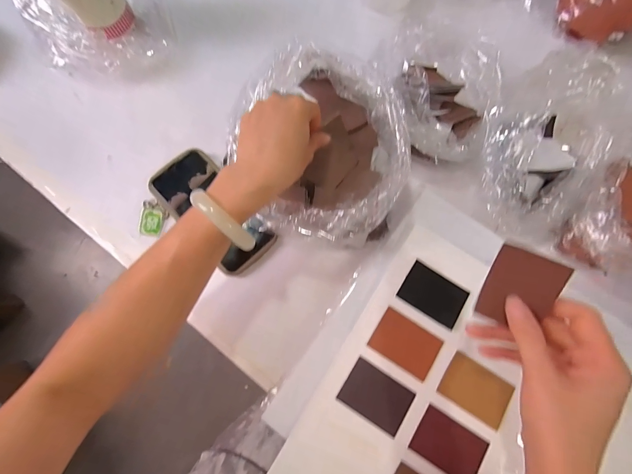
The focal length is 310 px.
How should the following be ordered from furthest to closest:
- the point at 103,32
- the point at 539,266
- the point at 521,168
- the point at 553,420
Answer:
the point at 103,32 > the point at 521,168 > the point at 539,266 > the point at 553,420

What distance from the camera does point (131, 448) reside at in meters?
0.980

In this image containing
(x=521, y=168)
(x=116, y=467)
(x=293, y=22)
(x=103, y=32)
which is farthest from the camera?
(x=116, y=467)

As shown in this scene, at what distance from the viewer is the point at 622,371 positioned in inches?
8.27

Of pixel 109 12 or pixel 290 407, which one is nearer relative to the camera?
pixel 290 407

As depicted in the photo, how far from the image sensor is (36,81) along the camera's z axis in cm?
44.4

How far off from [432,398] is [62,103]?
0.595 m

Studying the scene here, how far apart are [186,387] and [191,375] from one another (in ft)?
0.130

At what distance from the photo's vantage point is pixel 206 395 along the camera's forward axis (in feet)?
3.427

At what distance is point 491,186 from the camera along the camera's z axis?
35.7cm

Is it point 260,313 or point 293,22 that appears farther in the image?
point 293,22

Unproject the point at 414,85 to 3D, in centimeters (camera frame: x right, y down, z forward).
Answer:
(11.2, -17.2, 35.6)

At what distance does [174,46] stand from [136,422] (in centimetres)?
108.7

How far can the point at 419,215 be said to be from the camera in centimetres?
36.0

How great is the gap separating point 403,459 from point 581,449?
0.155 meters

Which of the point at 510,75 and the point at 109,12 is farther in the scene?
the point at 109,12

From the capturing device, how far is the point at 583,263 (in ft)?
1.286

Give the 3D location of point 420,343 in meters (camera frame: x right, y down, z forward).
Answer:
(0.110, 0.112, 0.330)

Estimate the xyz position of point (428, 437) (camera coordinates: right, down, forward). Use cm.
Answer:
(11.0, 19.6, 30.7)

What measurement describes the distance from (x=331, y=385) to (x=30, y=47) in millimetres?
601

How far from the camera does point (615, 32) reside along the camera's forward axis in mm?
425

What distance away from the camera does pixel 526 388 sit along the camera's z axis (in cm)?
22.5

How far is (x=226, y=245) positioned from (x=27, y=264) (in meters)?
1.250
